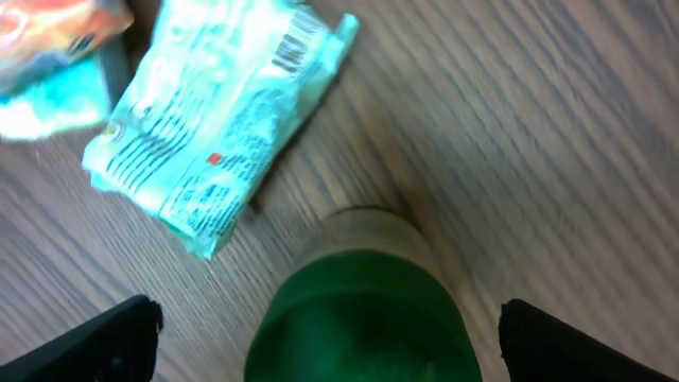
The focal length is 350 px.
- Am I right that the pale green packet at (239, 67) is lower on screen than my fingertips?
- No.
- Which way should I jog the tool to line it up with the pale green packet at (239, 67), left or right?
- Left, as far as I can tell.
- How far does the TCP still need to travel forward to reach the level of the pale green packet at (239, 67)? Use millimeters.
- Roughly 80 mm.
